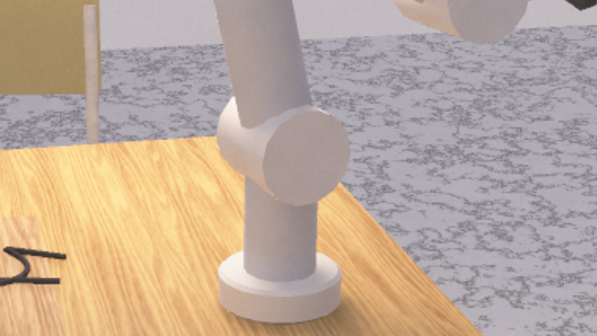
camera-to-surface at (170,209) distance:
1.59 metres.
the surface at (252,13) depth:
1.21 metres.
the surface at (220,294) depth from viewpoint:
1.33 metres.
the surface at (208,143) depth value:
1.83 metres.
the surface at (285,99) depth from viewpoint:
1.25 metres.
